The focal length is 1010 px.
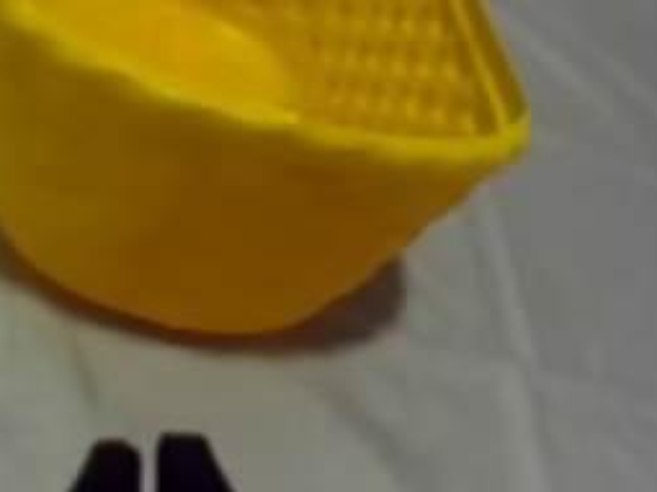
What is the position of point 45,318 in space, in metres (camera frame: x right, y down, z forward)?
(-0.088, 0.023, 0.303)

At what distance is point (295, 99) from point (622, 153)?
0.693ft

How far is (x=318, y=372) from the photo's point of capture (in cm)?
33.8

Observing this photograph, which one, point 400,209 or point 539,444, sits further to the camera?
point 539,444

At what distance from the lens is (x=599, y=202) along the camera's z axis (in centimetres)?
49.4

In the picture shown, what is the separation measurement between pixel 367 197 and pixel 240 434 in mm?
89

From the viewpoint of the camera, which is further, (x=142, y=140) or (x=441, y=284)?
(x=441, y=284)

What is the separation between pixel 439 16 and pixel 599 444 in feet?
0.574

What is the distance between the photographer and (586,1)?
0.662 metres

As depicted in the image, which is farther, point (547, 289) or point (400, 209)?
point (547, 289)

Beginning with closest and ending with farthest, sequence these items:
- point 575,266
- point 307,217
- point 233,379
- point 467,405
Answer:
point 307,217, point 233,379, point 467,405, point 575,266

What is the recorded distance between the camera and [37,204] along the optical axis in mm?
280

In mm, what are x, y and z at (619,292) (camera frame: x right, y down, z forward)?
(135, 21, 451)

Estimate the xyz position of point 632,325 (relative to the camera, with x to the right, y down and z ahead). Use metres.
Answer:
(0.138, 0.036, 0.438)

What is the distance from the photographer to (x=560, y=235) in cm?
45.9

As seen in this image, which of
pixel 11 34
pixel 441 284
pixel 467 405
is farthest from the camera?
pixel 441 284

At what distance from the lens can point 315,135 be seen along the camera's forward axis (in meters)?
0.247

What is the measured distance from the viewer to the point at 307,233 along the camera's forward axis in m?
0.281

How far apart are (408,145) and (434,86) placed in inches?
4.17

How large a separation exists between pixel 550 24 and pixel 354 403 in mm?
361

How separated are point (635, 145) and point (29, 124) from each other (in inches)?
15.44

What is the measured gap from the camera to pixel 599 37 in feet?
2.075

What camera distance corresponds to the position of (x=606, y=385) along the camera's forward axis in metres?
0.402
